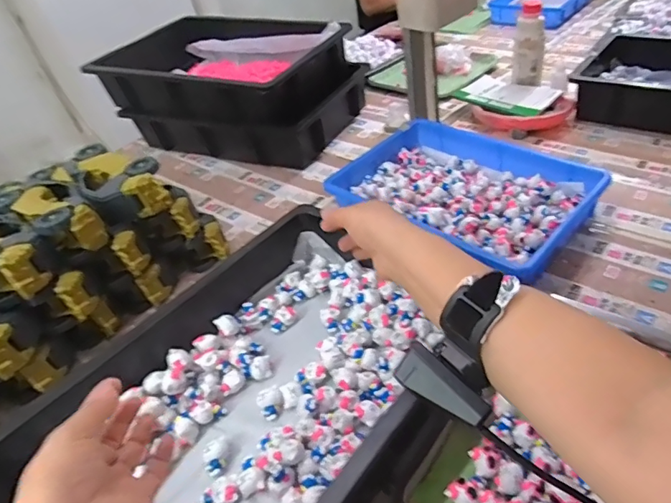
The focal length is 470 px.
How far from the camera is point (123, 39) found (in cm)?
180.9

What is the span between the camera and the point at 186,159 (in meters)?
1.016

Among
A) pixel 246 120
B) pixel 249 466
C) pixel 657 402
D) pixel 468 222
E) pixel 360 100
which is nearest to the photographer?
pixel 657 402

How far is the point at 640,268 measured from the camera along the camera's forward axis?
21.78 inches

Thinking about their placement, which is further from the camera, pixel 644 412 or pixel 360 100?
pixel 360 100

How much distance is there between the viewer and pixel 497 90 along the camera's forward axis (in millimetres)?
952

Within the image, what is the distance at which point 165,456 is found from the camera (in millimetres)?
363

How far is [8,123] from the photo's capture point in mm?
1823

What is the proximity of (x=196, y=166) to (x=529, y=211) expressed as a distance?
2.168 ft

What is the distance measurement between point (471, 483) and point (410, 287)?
186 millimetres

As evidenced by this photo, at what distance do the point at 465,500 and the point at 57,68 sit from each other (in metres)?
1.966

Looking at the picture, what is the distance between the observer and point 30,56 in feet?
5.818

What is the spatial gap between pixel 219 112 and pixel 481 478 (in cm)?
73.9

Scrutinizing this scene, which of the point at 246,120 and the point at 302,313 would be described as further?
the point at 246,120

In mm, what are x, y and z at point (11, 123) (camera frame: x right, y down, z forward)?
(-1099, -443, 1829)

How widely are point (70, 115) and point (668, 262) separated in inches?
78.07

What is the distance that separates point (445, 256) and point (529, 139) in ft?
2.096

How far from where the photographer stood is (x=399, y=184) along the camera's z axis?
2.410 ft

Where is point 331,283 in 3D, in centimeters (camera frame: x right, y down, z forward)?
(-0.1, 4.1, 62.4)

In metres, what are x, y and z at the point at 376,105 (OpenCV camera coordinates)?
(0.102, -0.339, 1.100)

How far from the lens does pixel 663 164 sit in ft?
2.391

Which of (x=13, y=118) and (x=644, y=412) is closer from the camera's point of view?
(x=644, y=412)

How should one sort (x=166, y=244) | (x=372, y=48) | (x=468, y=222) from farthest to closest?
(x=372, y=48), (x=166, y=244), (x=468, y=222)
